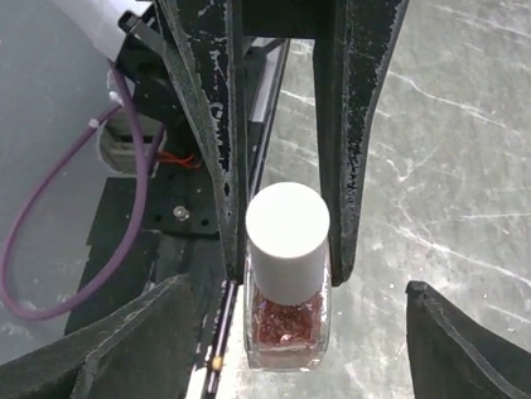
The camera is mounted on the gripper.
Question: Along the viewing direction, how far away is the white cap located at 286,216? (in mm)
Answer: 102 mm

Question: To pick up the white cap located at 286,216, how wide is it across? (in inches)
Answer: 0.6 in

